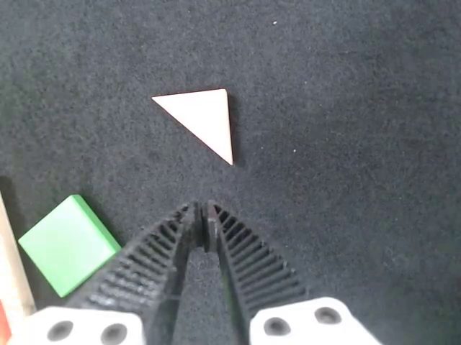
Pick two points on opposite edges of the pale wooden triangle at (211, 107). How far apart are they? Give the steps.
Real size ≈ 2.7 cm
Endpoints: (191, 132), (226, 90)
Size in the image = √((226 − 191)² + (132 − 90)²) = 55 px
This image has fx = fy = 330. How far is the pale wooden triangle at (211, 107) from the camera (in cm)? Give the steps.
Distance from the camera = focal length × real size ÷ size in the image = 330 × 2.7 ÷ 55 = 16.2 cm
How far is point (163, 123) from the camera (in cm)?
16.4
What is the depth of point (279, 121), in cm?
16.0
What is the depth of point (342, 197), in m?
0.157
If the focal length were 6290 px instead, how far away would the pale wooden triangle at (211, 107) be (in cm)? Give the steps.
Distance from the camera = focal length × real size ÷ size in the image = 6290 × 2.7 ÷ 55 = 308.8 cm
